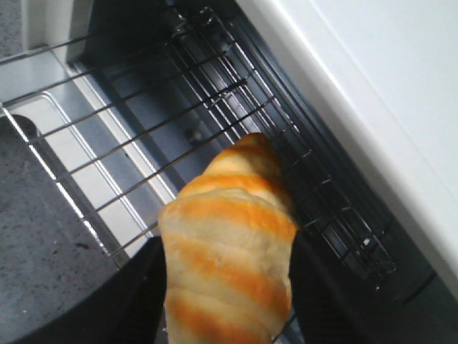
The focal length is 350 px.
The axial distance from the jaws to the bread at 227,227 is 44mm.
The off-center distance of the bread at 227,227 from the gripper centerline is 2mm to the left.
